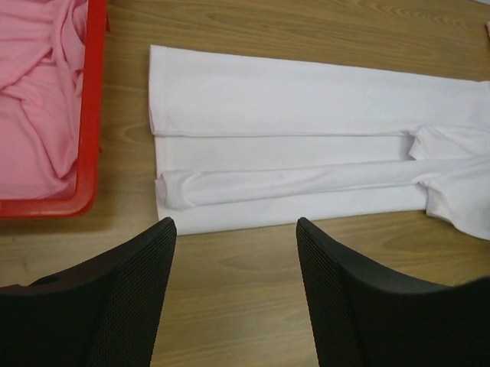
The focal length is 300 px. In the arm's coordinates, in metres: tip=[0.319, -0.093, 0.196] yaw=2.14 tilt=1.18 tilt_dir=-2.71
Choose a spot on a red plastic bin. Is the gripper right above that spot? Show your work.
Red plastic bin: pixel (73, 206)
Where the gripper would land: (189, 251)
Gap right in the picture ≈ -0.096 m
Gap up in the picture ≈ 0.026 m
Picture right, in the arm's axes = (cos(yaw), sin(yaw)) = (cos(2.14), sin(2.14)) = (-0.539, 0.842)
Picture up, in the arm's axes = (-sin(yaw), cos(yaw)) = (-0.842, -0.539)
Move = gap right × picture right + gap up × picture up = -0.096 × (-0.539, 0.842) + 0.026 × (-0.842, -0.539) = (0.030, -0.095) m
Goal = tip + move = (0.319, -0.093) + (0.030, -0.095) = (0.349, -0.188) m
Length of the move = √(0.030² + (-0.095)²) = 0.100 m
Lined up (within 0.02 m)? 0.100 ≥ 0.02, so no
